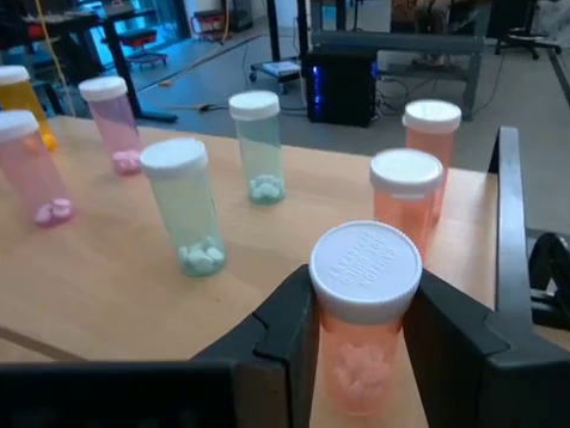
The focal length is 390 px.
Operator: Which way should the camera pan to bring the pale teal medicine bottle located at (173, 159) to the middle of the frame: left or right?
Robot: Left
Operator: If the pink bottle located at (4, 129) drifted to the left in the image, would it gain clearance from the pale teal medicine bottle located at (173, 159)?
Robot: Yes
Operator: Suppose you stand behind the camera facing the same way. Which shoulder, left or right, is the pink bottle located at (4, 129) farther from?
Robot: Right
